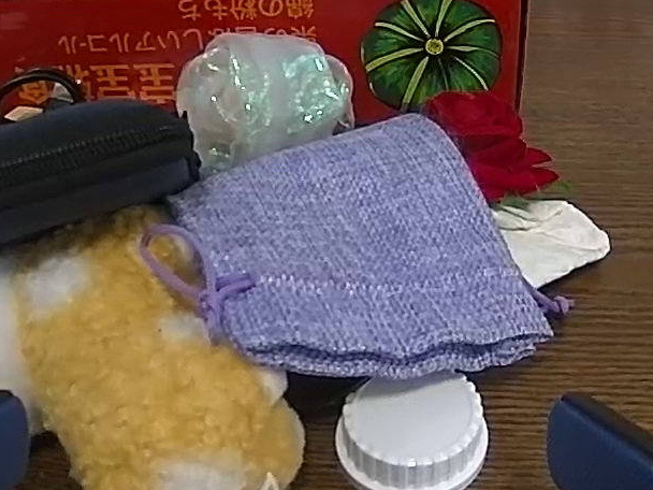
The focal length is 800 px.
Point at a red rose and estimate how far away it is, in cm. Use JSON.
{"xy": [482, 125], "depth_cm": 29.2}
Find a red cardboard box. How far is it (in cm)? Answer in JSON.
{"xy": [136, 8], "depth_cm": 34.2}
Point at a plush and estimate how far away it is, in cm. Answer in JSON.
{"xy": [184, 440], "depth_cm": 16.8}
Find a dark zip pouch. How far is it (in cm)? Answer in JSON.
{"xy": [11, 183], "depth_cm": 18.4}
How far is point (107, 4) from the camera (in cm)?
34.4
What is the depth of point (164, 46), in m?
0.352
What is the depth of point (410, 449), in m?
0.194
